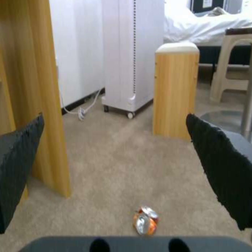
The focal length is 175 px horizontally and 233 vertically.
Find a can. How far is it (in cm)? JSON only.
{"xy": [145, 219], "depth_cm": 58.4}
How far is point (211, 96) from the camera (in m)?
1.563
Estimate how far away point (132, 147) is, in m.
1.047
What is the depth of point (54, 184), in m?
0.778
